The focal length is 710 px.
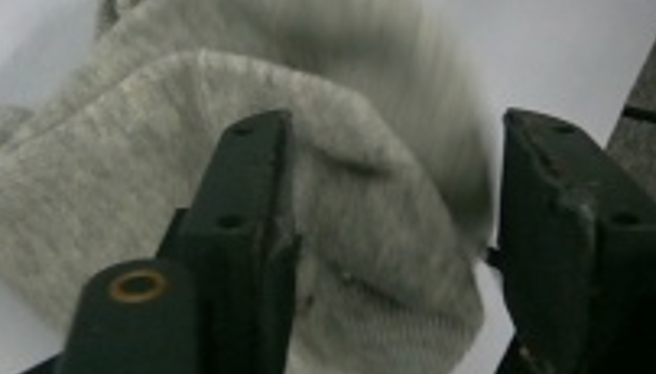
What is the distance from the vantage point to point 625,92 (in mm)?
185

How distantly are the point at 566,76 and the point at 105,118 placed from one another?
12.0cm

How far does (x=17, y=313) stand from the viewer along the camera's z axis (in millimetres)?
131

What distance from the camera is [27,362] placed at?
0.426 ft

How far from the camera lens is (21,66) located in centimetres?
14.1

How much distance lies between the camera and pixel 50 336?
0.130m

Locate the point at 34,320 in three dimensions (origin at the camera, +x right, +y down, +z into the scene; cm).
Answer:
(-5.3, 2.4, 13.0)

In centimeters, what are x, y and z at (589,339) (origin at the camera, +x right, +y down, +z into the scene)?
(2.5, 1.4, 6.9)

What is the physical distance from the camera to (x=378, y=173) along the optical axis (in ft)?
0.308

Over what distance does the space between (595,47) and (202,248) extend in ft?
0.499

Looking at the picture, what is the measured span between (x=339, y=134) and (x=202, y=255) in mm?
33

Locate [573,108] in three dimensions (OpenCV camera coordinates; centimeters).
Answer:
(6.3, -2.0, 17.9)

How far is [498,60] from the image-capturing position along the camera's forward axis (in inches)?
6.92

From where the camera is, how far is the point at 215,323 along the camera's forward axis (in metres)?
0.066

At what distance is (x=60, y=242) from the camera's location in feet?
0.374
